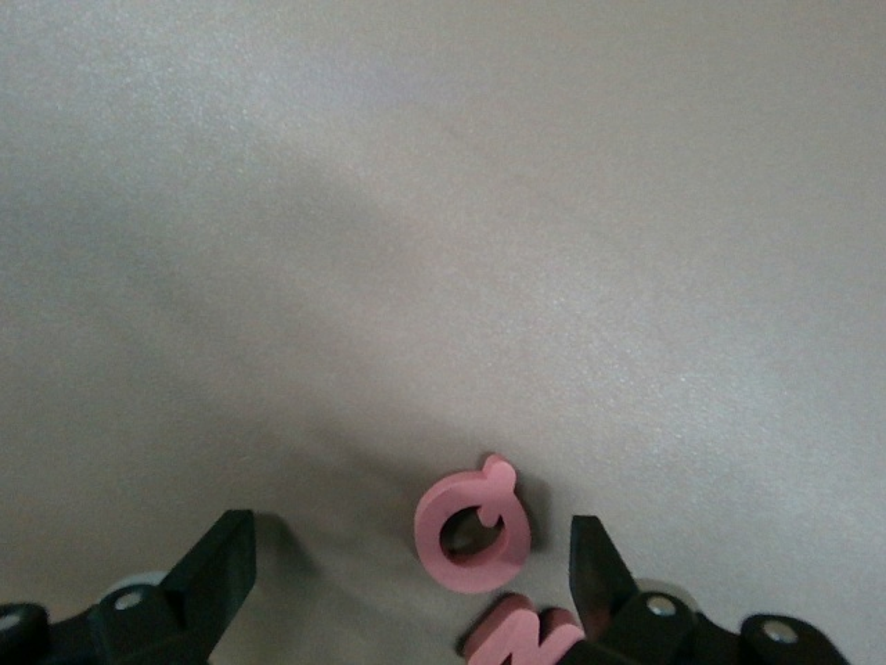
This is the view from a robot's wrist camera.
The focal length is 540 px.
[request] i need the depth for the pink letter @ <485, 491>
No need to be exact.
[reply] about 0.14 m
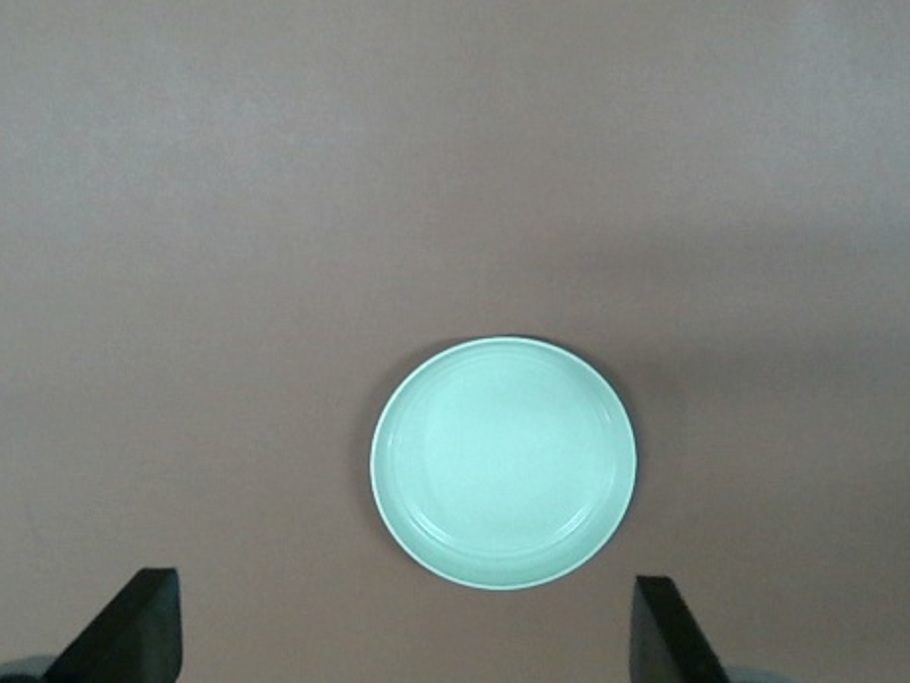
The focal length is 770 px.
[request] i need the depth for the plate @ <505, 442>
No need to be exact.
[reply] about 0.59 m
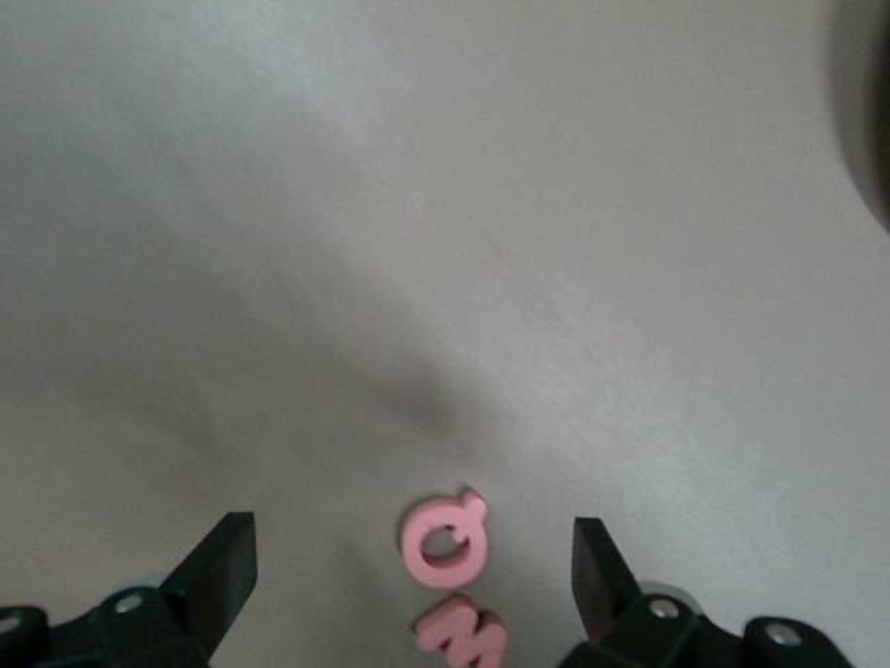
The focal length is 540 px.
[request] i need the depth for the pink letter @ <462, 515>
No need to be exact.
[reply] about 0.20 m
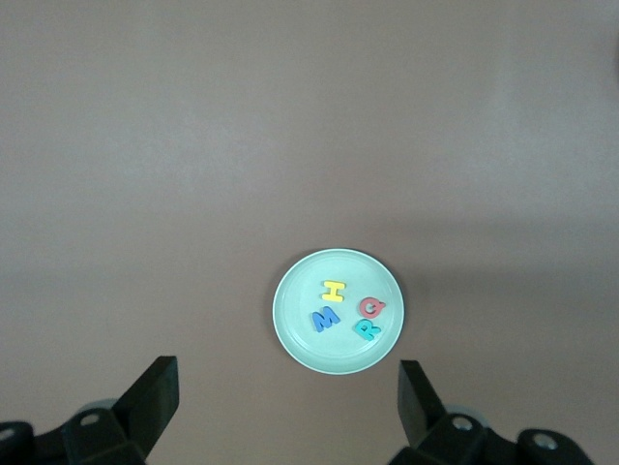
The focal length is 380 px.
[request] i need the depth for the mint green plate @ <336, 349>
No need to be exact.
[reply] about 0.60 m
